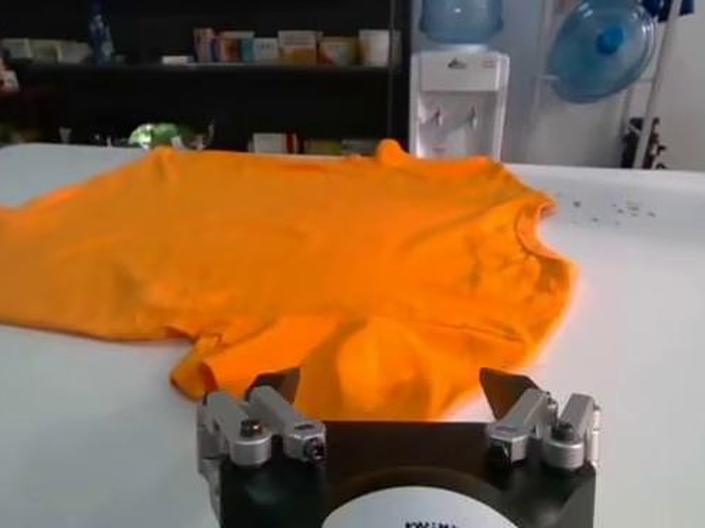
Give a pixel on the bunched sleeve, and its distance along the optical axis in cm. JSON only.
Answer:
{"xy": [336, 359], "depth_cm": 25.7}

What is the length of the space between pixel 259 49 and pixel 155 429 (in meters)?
1.834

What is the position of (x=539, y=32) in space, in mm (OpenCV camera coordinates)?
(638, -791, 1599)

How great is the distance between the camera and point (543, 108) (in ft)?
5.740

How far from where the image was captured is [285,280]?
36.7cm

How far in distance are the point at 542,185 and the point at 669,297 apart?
0.258 m

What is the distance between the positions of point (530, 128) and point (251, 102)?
111.4 cm

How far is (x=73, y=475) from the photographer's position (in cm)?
21.0

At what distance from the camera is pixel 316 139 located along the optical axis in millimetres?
1953

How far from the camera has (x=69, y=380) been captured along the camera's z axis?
269 mm

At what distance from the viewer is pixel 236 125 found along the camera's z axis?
2.037 metres

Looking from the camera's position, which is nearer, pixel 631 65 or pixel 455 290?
pixel 455 290

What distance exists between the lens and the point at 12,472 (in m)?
0.214

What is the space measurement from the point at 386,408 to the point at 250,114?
1.943 meters

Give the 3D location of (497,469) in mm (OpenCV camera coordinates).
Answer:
(44, 63, 142)

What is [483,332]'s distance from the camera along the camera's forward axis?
0.939 feet

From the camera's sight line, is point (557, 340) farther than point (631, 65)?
No

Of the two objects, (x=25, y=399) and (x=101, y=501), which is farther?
(x=25, y=399)
